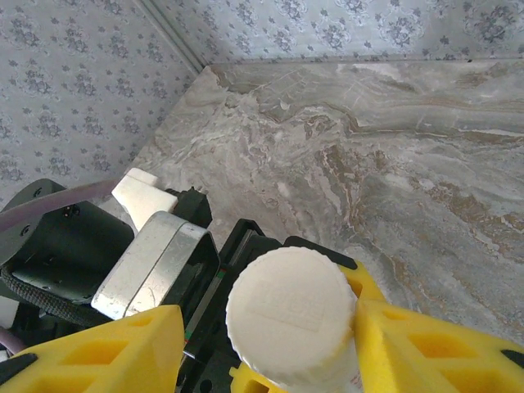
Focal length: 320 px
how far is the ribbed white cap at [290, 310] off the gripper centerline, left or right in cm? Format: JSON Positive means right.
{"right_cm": 0.6}
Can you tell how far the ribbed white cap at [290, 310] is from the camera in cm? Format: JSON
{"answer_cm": 8.4}
